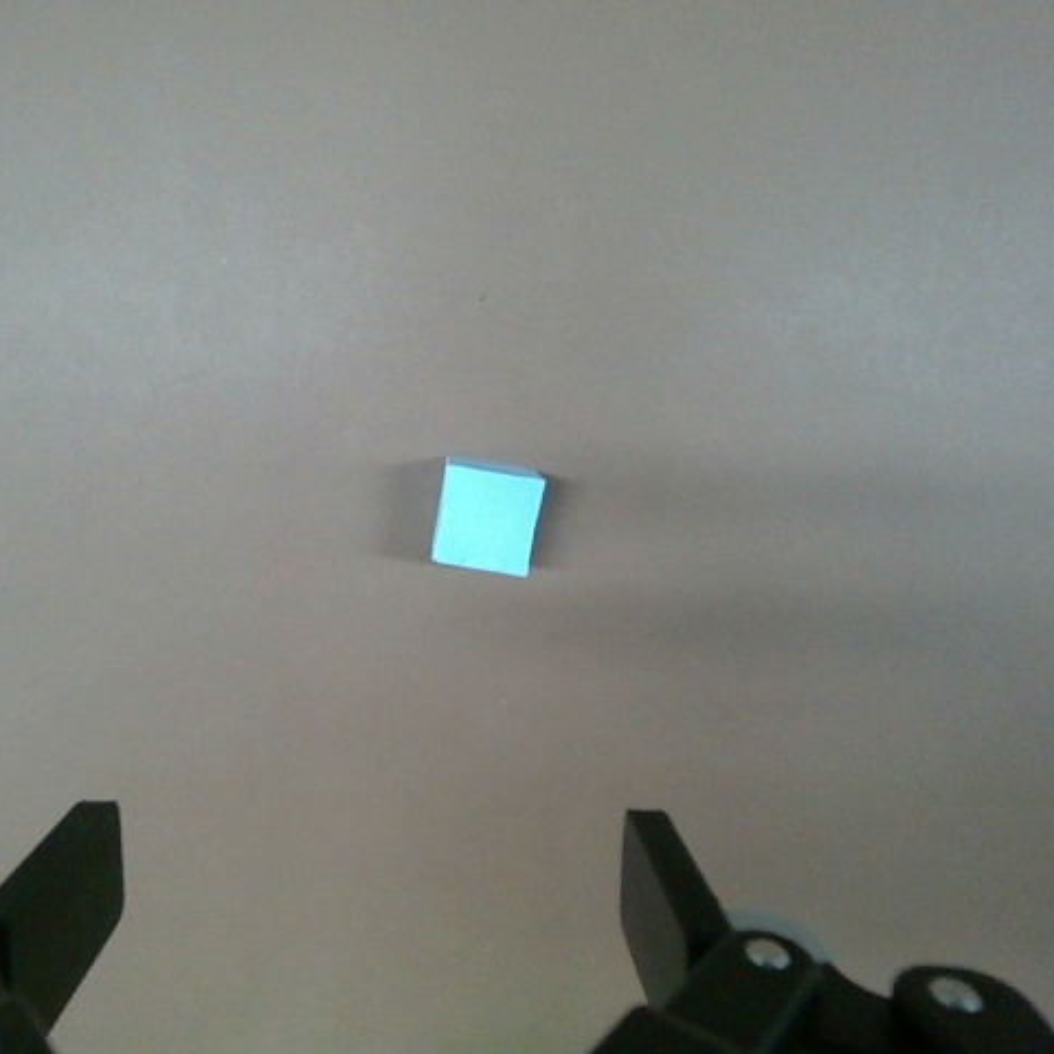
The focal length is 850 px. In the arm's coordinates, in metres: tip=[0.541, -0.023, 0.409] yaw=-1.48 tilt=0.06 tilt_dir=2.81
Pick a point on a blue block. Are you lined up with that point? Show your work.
Blue block: pixel (490, 503)
Where the gripper would land: (425, 544)
Error right in the picture ≈ 0.041 m
Error up in the picture ≈ 0.032 m
Picture right, in the arm's axes = (cos(yaw), sin(yaw)) = (cos(-1.48), sin(-1.48)) = (0.091, -0.996)
Picture up, in the arm's axes = (-sin(yaw), cos(yaw)) = (0.996, 0.091)
Move = error right × picture right + error up × picture up = 0.041 × (0.091, -0.996) + 0.032 × (0.996, 0.091) = (0.036, -0.038) m
New position = tip + move = (0.541, -0.023) + (0.036, -0.038) = (0.577, -0.061) m
Length of the move = √(0.036² + (-0.038)²) = 0.052 m
Lined up (within 0.02 m)? 0.052 ≥ 0.02, so no
